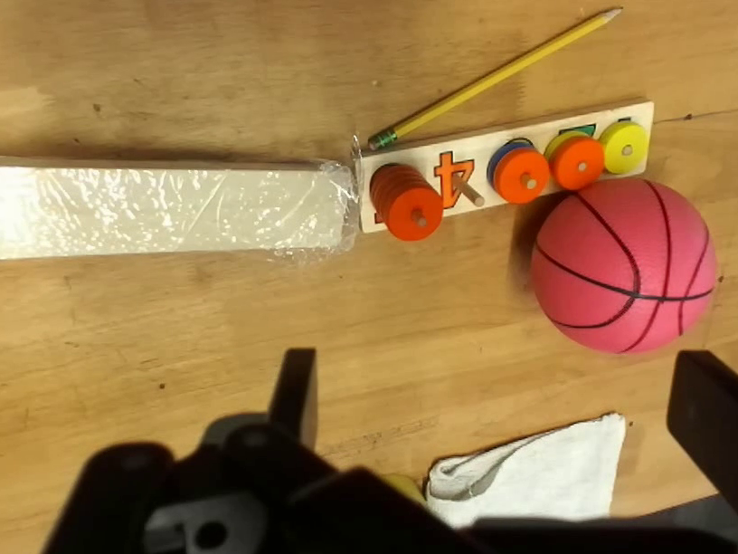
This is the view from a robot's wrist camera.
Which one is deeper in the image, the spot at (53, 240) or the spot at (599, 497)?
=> The spot at (599, 497).
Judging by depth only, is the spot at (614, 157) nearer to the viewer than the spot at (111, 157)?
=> Nope.
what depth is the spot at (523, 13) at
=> Roughly 41.0 cm.
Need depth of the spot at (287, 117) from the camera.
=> Roughly 40.1 cm.
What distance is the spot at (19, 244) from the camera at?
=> Roughly 35.7 cm.
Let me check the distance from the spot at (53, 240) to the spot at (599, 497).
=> Roughly 56.8 cm.
